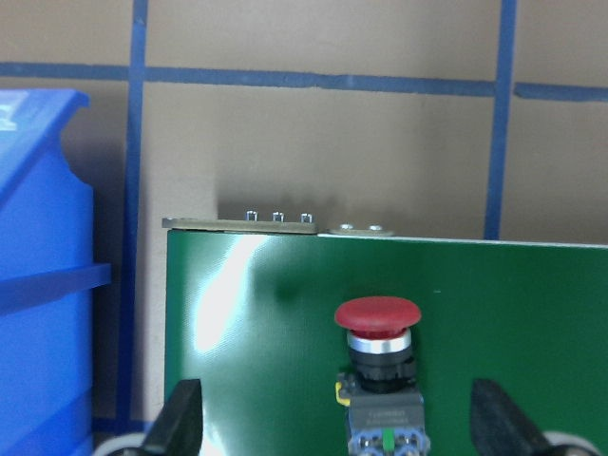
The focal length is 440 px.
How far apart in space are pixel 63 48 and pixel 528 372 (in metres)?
0.34

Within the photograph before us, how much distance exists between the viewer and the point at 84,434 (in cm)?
28.9

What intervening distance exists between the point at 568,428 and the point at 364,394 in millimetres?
108

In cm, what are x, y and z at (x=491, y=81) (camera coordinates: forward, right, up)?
(28.3, 11.9, 9.5)

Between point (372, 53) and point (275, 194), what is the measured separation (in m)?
0.11

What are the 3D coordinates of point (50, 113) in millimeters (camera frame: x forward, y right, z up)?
(232, -135, 62)

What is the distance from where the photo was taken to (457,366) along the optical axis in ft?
0.74

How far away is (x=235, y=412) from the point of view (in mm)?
229

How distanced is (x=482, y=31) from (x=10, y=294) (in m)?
0.30

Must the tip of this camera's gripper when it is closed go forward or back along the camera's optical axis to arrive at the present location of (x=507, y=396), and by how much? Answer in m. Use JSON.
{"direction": "back", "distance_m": 0.029}

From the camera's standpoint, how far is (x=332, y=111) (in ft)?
0.94

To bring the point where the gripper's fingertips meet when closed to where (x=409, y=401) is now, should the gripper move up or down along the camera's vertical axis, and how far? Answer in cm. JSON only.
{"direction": "down", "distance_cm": 2.6}

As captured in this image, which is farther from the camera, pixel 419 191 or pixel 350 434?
pixel 419 191

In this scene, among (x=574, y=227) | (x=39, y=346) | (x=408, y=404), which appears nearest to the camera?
(x=408, y=404)

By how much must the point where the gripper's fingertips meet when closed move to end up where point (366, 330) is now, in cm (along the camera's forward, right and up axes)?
(5.5, 1.7, 0.8)

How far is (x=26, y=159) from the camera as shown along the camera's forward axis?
0.21 metres

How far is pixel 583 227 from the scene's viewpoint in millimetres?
283

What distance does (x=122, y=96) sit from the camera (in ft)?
0.96

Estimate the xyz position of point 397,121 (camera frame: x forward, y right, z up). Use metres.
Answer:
(0.286, 0.059, 0.071)

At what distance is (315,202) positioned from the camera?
11.42 inches

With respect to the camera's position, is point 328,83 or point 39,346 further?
point 328,83

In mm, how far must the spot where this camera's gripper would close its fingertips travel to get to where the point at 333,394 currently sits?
73

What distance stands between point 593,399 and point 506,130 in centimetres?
16.3

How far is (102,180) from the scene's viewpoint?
29.6cm

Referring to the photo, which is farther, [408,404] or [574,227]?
[574,227]

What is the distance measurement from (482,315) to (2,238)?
232 millimetres

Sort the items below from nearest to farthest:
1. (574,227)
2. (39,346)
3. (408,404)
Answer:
(408,404) → (39,346) → (574,227)
